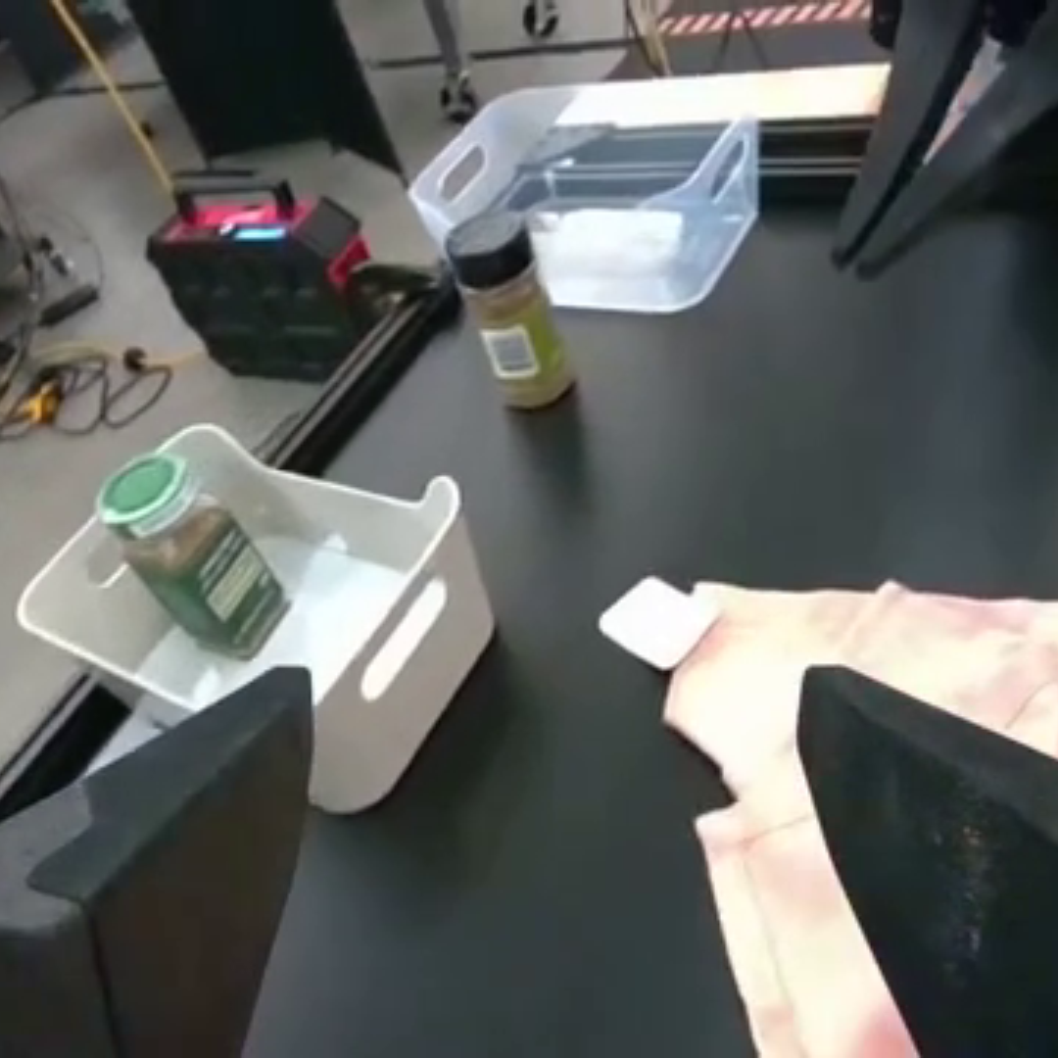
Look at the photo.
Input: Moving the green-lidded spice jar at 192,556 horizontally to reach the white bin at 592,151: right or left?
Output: right
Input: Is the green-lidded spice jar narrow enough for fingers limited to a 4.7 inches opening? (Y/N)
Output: Y
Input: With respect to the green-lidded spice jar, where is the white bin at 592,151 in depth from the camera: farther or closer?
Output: farther
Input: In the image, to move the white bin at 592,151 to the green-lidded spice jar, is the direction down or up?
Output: down
